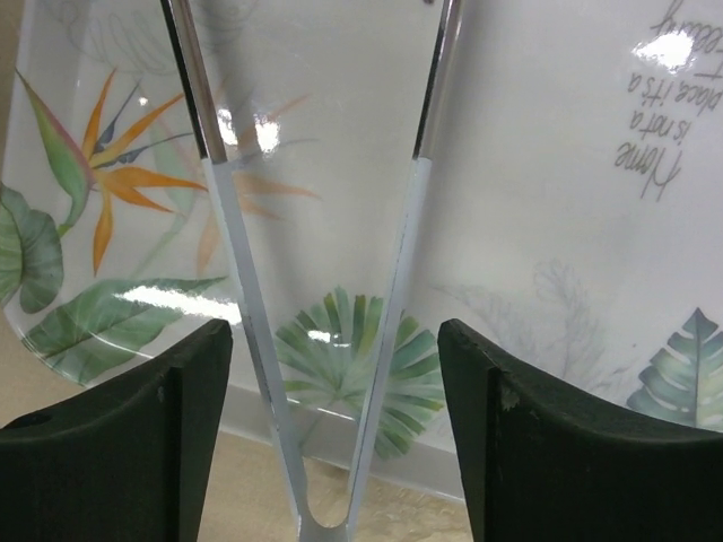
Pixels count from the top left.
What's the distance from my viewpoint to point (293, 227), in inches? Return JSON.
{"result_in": 7.1}
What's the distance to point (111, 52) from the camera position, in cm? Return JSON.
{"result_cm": 17.0}
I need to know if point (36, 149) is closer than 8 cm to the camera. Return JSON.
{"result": false}
